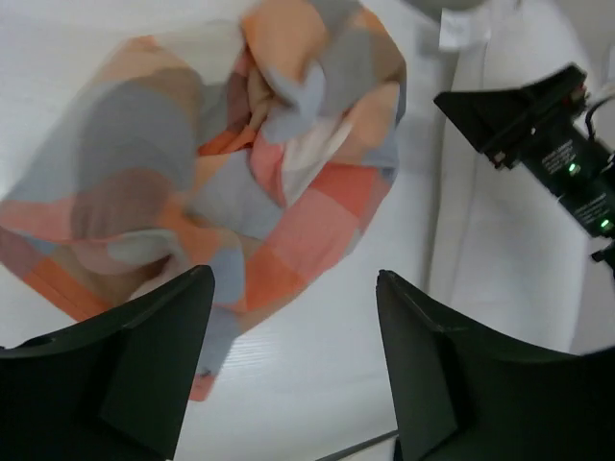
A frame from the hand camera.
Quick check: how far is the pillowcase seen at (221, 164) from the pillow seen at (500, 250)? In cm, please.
39.7 cm

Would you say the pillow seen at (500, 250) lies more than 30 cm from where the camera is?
Yes

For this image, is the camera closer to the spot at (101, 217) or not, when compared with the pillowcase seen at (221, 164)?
Yes

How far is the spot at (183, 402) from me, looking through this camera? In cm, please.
11.8 cm

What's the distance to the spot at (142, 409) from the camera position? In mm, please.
89 mm

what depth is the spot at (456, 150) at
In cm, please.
57.5 cm

